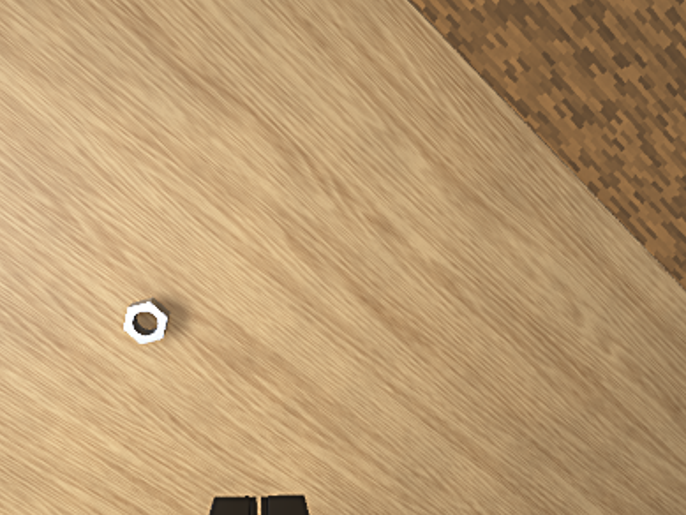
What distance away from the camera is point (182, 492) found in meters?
0.420

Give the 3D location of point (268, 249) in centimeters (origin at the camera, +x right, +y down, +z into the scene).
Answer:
(-6.3, -0.6, 40.3)

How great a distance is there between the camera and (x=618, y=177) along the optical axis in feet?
4.866

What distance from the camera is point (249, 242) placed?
399 mm

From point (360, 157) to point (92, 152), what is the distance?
0.209 meters

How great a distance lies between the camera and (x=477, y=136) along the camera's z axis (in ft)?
1.384

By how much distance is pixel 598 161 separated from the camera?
146.5 centimetres

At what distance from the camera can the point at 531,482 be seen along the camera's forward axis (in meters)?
0.486

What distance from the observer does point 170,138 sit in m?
0.375

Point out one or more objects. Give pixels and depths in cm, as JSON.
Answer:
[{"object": "nut", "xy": [141, 332], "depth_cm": 38.0}]

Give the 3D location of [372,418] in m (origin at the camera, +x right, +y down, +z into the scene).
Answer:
(0.026, 0.149, 0.444)

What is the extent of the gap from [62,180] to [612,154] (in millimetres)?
1454

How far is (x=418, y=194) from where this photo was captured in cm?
42.0
